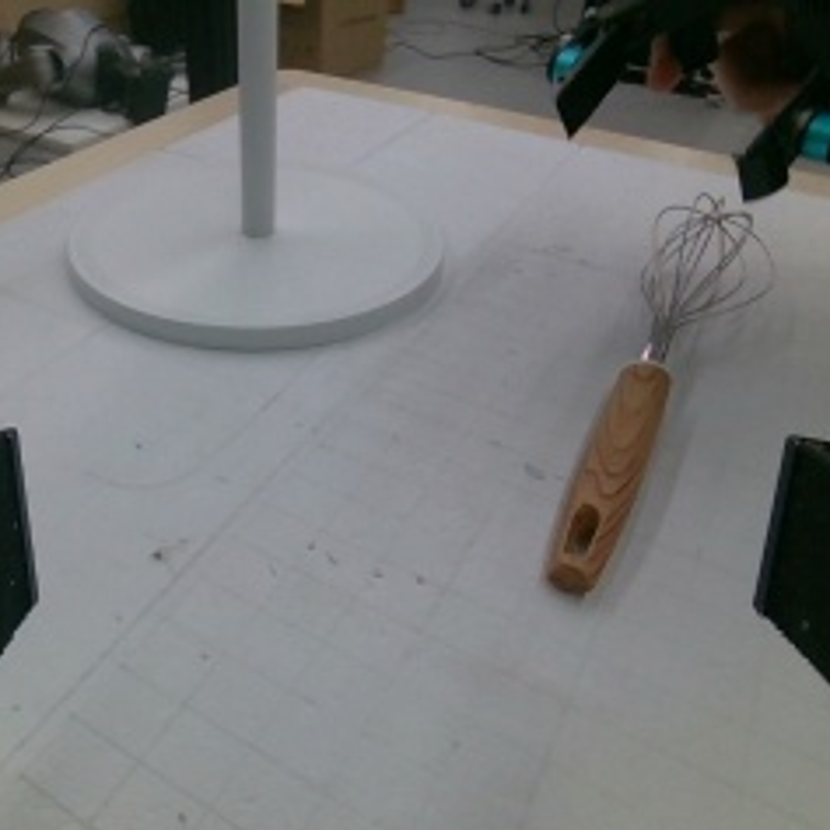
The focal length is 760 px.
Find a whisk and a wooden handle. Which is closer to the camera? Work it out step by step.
Whisk: at (698, 281), depth ≈ 43.2 cm
Wooden handle: at (625, 432), depth ≈ 29.1 cm
Compare the depths: 29.1 < 43.2
Closer to the camera: wooden handle
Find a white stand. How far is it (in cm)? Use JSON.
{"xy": [295, 274], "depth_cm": 39.5}
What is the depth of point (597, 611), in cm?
25.2
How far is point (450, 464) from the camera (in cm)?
30.4
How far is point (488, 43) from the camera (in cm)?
333.9
